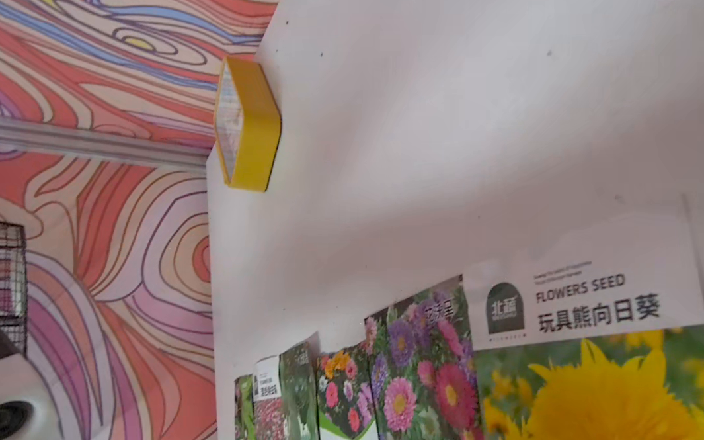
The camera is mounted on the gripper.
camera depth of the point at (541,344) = 19 centimeters
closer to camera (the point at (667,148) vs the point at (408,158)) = The point at (667,148)
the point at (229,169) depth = 57 centimeters
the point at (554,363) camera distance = 18 centimeters
